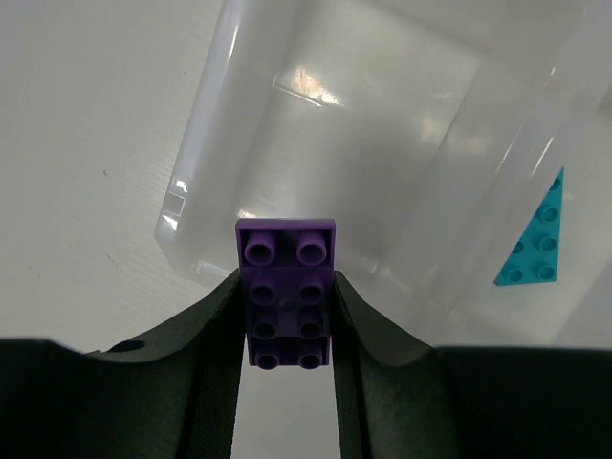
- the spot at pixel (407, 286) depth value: 231 mm
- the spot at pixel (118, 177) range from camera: 230 mm
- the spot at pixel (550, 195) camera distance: 185 mm
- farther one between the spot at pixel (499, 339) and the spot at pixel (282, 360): the spot at pixel (499, 339)
